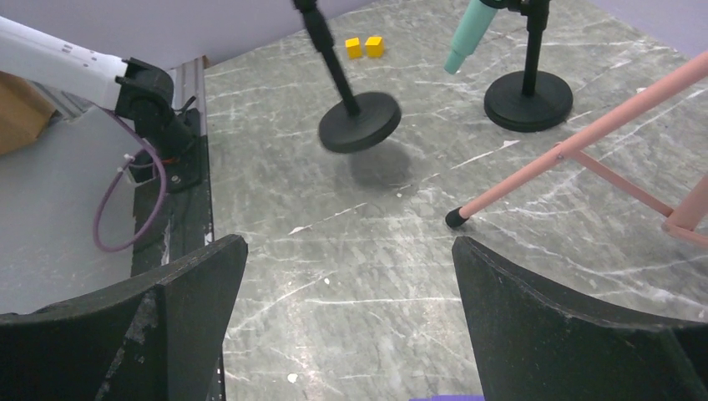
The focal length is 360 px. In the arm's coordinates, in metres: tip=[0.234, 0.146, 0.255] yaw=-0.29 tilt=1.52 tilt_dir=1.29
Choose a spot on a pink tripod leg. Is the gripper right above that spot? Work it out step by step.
Pink tripod leg: at (685, 73)
Where the gripper would land: (411, 372)
Gap right in the image ≈ 0.199 m
Gap up in the image ≈ 0.117 m
Image right, in the arm's axes = (cos(yaw), sin(yaw)) = (cos(-0.29), sin(-0.29)) = (0.958, -0.286)
Image up, in the arm's axes = (-sin(yaw), cos(yaw)) = (0.286, 0.958)
Move = gap right * image right + gap up * image up = 0.199 * (0.958, -0.286) + 0.117 * (0.286, 0.958) = (0.224, 0.055) m
New position = tip + move = (0.234, 0.146) + (0.224, 0.055) = (0.458, 0.201) m
Length of the move = sqrt(0.224^2 + 0.055^2) = 0.231 m
Lined up (within 0.02 m)? 0.231 >= 0.02, so no
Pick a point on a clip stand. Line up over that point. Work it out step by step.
Clip stand: at (527, 110)
Where the gripper would land: (411, 372)
Gap right in the image ≈ 0.185 m
Gap up in the image ≈ 0.312 m
Image right, in the arm's axes = (cos(yaw), sin(yaw)) = (cos(-0.29), sin(-0.29)) = (0.958, -0.286)
Image up, in the arm's axes = (-sin(yaw), cos(yaw)) = (0.286, 0.958)
Move = gap right * image right + gap up * image up = 0.185 * (0.958, -0.286) + 0.312 * (0.286, 0.958) = (0.266, 0.246) m
New position = tip + move = (0.234, 0.146) + (0.266, 0.246) = (0.500, 0.392) m
Length of the move = sqrt(0.266^2 + 0.246^2) = 0.362 m
Lined up before the move (within 0.02 m)? 0.362 >= 0.02, so no
